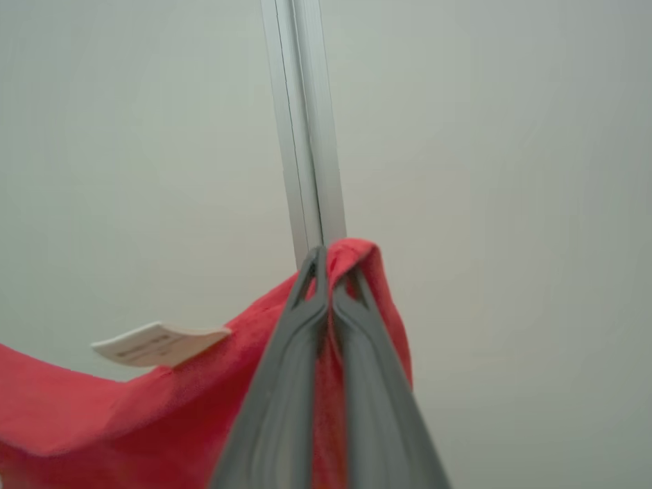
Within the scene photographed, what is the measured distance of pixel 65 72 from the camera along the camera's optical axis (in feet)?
1.622

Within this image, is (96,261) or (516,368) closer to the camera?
(516,368)

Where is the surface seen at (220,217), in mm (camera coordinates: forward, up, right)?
(470, 38, -144)

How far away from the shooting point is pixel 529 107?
367 millimetres

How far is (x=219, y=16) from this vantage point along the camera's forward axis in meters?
0.432

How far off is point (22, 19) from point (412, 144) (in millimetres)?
614

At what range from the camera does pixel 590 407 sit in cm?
39.4

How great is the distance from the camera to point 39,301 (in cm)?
56.8

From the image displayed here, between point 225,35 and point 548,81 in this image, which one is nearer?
point 548,81

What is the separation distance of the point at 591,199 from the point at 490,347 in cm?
20.5

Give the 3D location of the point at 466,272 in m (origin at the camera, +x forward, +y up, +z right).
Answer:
(0.406, -0.034, 0.169)

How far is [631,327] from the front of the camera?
14.65 inches

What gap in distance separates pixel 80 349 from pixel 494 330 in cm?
62.4

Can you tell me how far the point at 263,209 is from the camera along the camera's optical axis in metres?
0.455

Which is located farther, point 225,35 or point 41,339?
point 41,339

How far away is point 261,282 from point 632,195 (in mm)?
451

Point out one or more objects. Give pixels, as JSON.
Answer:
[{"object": "small white label", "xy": [159, 343]}]

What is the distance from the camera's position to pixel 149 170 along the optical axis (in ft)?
1.595
